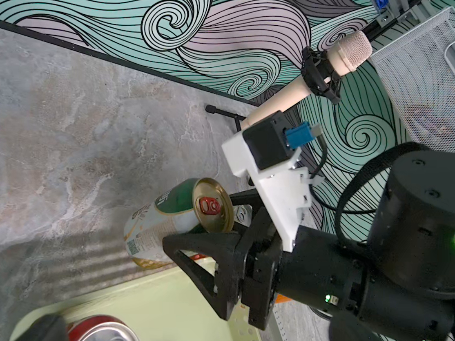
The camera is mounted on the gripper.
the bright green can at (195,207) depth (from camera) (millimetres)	253
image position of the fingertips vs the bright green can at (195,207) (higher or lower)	lower
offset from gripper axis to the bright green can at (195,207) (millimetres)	2 left, 53 down
